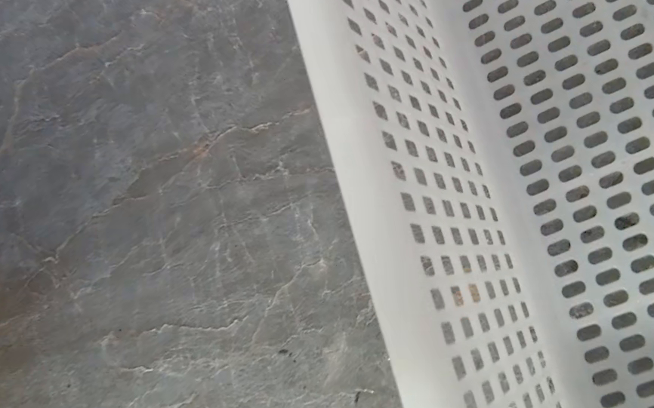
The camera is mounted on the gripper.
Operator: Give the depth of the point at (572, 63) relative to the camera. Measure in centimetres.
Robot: The estimated depth of the point at (572, 63) from the camera is 23.4 centimetres.
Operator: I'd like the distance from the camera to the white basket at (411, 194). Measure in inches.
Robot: In camera coordinates, the white basket at (411, 194) has a depth of 6.7 inches.
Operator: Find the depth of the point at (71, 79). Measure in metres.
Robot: The camera sees the point at (71, 79) at a depth of 0.396 metres.
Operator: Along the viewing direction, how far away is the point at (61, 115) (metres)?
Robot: In camera coordinates, the point at (61, 115) has a depth of 0.395 metres.
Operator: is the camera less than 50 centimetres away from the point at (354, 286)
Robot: Yes
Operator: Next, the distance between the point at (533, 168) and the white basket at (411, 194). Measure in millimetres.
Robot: The white basket at (411, 194) lies at a distance from the point at (533, 168) of about 96 millimetres.
